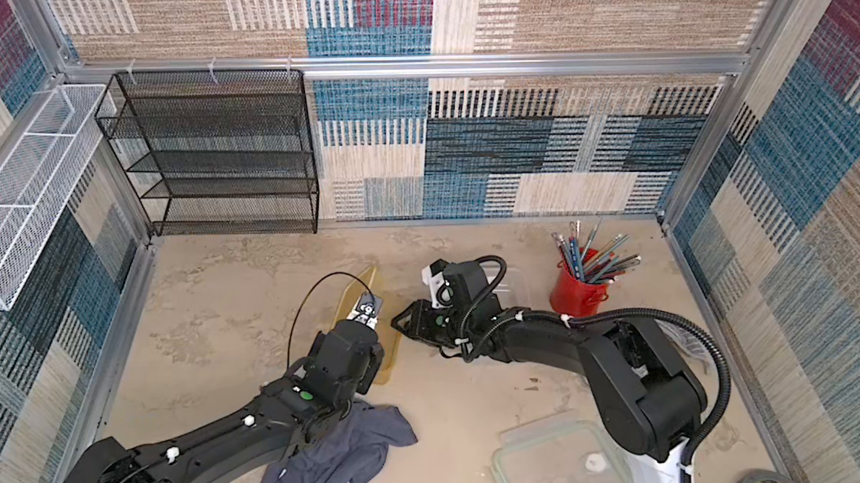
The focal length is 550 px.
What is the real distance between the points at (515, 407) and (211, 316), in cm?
59.9
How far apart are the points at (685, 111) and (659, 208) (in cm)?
25.5
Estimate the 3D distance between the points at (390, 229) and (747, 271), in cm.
69.8
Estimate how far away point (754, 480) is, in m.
0.839
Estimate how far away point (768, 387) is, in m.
0.965
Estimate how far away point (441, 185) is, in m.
1.204
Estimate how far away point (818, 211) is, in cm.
83.9
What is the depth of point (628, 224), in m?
1.257
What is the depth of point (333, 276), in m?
0.798
